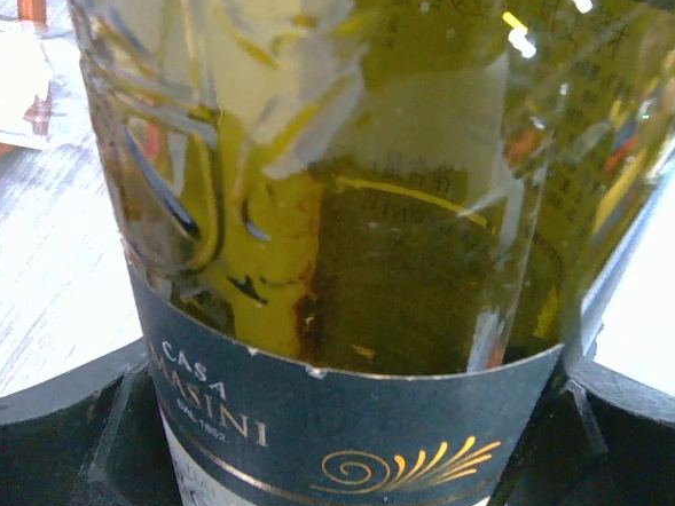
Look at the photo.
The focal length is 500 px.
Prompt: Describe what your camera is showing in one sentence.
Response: A greenish glass bottle with a dark label reading 'CASA' and a gold swirl design fills most of the view, with black gripper fingers on either side near the bottom and a pale, streaked surface behind it.

Prompt: How far does the camera sit from the point at 182,361 in cm? Use a full sentence.
Response: The point at 182,361 appears at a camera distance of 6.7 cm.

Prompt: If I'm looking through this camera, how far away is the bottle @ 350,184 in cm? Use a full sentence.
Response: Along the camera's viewing axis, the bottle @ 350,184 is 5.1 cm out.

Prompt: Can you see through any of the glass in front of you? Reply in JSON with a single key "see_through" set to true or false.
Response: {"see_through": true}

Prompt: Please give distance of the point at 6,230 from the bottle @ 350,184. Report lengths in cm. Use a full sentence.
Response: The distance separating the point at 6,230 and the bottle @ 350,184 is roughly 37.9 cm.

